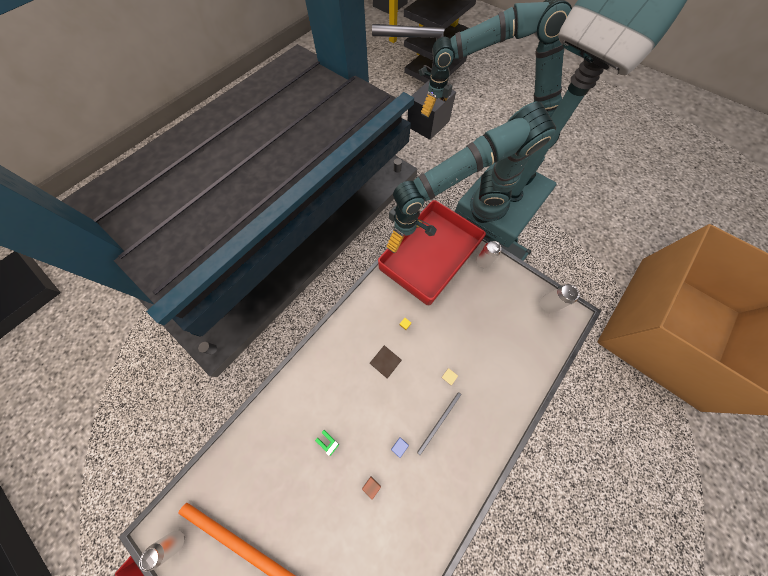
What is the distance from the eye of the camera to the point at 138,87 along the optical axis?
2.452 meters

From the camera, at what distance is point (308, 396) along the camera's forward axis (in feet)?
3.317

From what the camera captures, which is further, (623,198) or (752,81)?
(752,81)

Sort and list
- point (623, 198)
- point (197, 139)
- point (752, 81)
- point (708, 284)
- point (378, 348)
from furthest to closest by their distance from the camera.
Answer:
point (752, 81), point (623, 198), point (708, 284), point (197, 139), point (378, 348)

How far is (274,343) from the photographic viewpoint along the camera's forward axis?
1.943 m

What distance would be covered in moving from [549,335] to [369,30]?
4031 millimetres

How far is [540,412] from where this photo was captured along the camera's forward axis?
96.9 cm

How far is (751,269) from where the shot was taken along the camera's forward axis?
172.3 centimetres

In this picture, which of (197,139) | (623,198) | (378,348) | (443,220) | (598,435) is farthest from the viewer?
(623,198)

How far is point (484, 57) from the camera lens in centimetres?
307.2

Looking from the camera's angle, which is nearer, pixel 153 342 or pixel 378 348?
pixel 378 348

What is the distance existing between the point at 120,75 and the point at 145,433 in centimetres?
287.7

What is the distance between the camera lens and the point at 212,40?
266.1cm

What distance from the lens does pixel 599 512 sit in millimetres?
1570

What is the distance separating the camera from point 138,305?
205.8 cm

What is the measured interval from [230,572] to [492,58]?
14.515 ft

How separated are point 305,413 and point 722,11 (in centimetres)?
464.1

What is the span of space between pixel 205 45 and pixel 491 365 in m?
3.745

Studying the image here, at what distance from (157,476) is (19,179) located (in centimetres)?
167.3

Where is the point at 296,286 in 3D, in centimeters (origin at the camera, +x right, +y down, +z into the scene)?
(-63.9, -1.1, 200.1)

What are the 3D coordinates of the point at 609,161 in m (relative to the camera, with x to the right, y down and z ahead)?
(2.063, -1.157, 2.507)

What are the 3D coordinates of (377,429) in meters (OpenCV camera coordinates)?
(-0.023, 0.500, 0.969)

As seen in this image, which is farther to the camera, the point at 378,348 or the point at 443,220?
the point at 443,220
